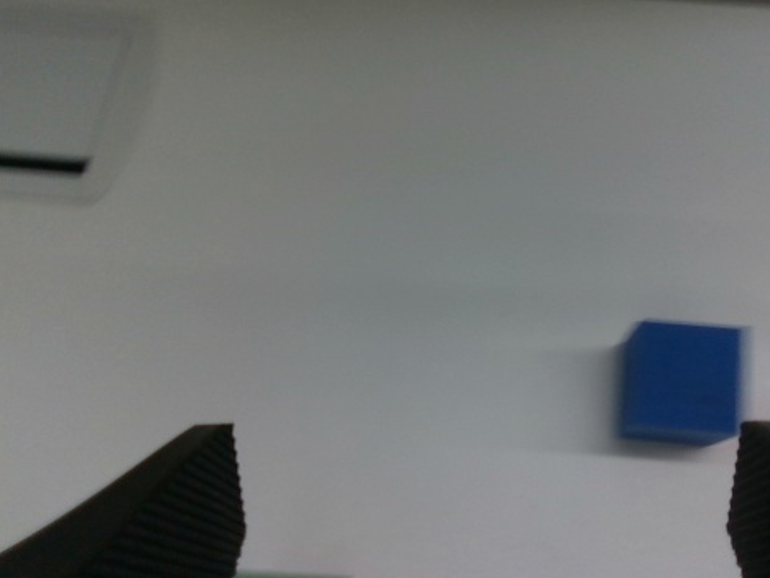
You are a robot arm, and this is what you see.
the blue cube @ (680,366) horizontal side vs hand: right
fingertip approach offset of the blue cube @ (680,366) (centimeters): 22
